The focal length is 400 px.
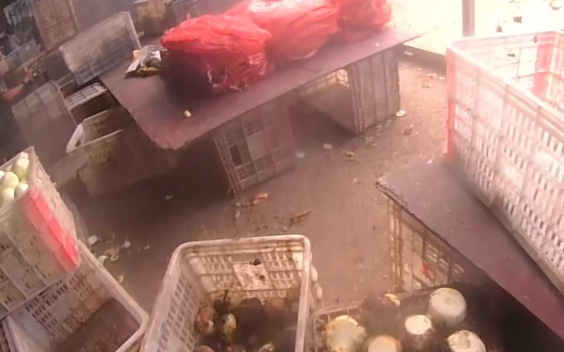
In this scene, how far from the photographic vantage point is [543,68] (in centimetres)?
65.5

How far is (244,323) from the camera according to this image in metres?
0.859

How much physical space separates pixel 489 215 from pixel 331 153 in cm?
71.2

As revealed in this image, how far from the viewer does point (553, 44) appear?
2.042 feet

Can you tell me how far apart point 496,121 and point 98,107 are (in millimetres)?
1766

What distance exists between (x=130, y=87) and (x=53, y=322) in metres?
0.927

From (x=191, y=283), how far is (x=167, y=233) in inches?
17.25

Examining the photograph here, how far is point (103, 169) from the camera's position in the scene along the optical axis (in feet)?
4.833

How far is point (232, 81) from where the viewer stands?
1201mm

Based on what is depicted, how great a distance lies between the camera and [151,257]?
122.1cm

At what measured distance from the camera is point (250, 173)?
4.144ft

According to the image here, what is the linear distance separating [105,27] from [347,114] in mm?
1353

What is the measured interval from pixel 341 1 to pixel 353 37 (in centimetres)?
13.6

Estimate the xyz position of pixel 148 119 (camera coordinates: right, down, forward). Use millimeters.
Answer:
(-427, -185, 1228)

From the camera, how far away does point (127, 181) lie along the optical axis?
1.467 m

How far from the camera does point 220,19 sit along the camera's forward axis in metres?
1.318

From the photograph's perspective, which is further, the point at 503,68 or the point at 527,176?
the point at 503,68

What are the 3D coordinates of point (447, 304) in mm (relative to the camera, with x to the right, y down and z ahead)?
(251, 197, 556)

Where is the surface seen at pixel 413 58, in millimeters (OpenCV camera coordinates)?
(526, -497, 1552)
